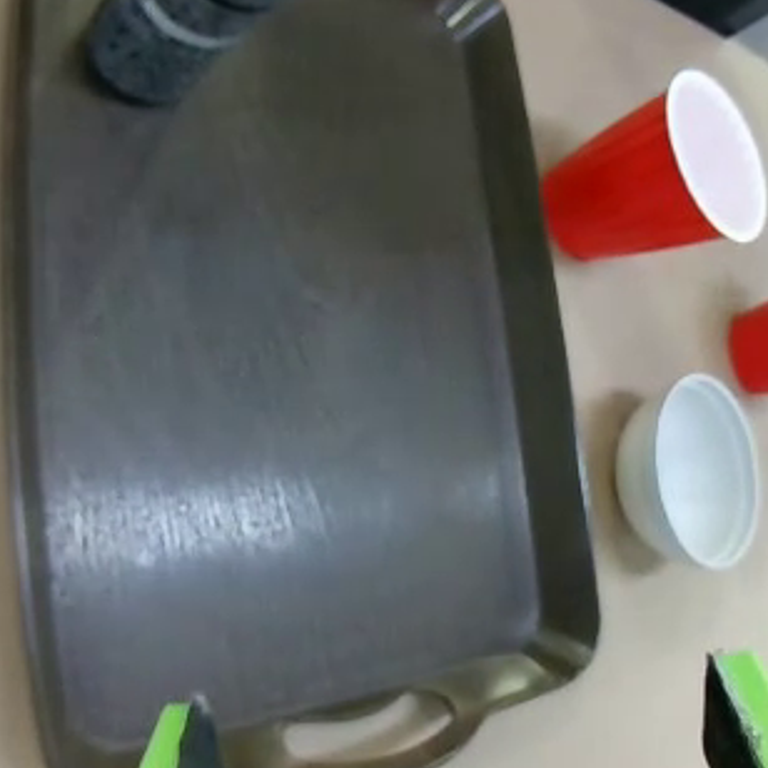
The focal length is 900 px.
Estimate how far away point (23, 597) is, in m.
0.291
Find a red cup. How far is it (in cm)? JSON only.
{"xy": [672, 175], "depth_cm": 43.8}
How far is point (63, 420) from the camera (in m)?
0.320
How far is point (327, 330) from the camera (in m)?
0.408
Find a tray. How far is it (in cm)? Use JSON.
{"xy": [295, 455], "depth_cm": 38.5}
